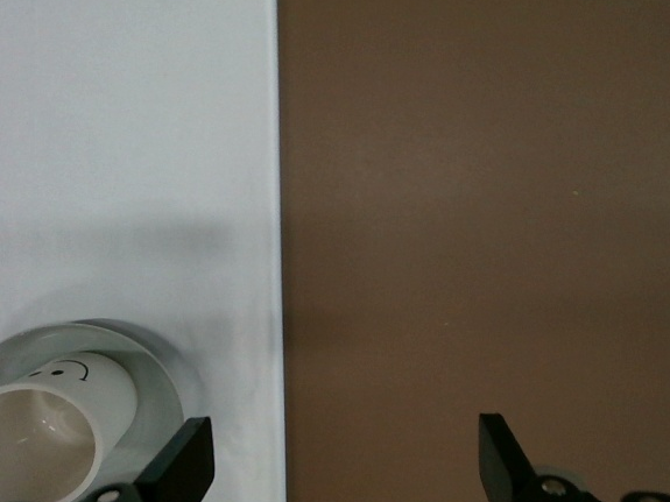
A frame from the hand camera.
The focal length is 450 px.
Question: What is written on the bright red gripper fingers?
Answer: The gripper fingers are black, not red, and no writing can be seen on them.

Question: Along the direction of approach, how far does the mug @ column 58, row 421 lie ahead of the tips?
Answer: 22.3 centimeters.

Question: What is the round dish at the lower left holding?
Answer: A white cup on its side

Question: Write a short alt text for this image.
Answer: Tipped cup in a bowl near black gripper fingers

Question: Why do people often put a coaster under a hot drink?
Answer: To protect the table from marks

